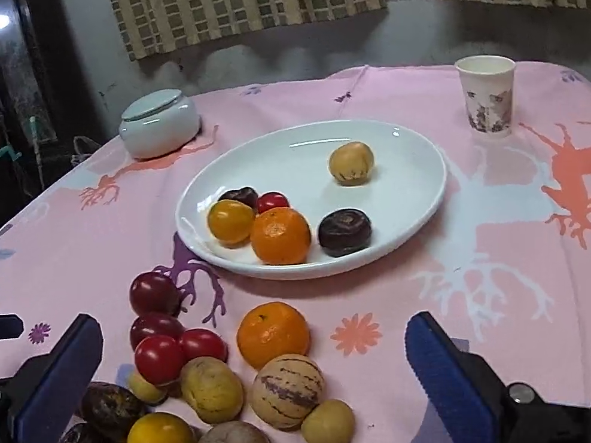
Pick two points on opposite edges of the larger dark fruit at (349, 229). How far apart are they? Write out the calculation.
True size ≈ 4.1 cm
Edges: (318, 240), (370, 223)
Apparent size = √((370 − 318)² + (240 − 223)²) = 55 px
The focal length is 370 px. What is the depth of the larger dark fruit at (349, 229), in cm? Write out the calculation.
Distance from the camera = focal length × true size ÷ apparent size = 370 × 4.1 ÷ 55 = 27.6 cm
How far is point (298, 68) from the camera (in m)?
1.107
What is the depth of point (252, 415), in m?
0.192
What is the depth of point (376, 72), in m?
0.598
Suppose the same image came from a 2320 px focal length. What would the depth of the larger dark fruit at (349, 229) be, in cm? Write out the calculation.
Distance from the camera = focal length × true size ÷ apparent size = 2320 × 4.1 ÷ 55 = 172.9 cm
